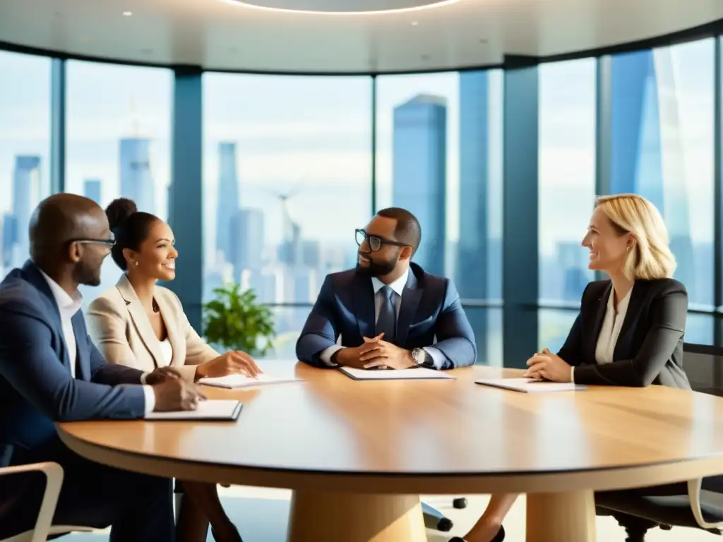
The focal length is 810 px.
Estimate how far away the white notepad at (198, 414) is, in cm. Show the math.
Endpoints: (147, 413), (240, 413)
True span: about 24.9 cm
Span in the image = 240 - 147 = 93 px
Distance from the camera = focal length * true span / span in the image = 810 * 24.9 / 93 = 216.9 cm
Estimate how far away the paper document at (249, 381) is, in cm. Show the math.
Endpoints: (198, 381), (300, 381)
True span: about 36.5 cm
Span in the image = 300 - 198 = 102 px
Distance from the camera = focal length * true span / span in the image = 810 * 36.5 / 102 = 289.9 cm
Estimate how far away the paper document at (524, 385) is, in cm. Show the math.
Endpoints: (479, 384), (577, 385)
True span: about 33.6 cm
Span in the image = sqrt((577 - 479)^2 + (385 - 384)^2) = 98 px
Distance from the camera = focal length * true span / span in the image = 810 * 33.6 / 98 = 277.7 cm
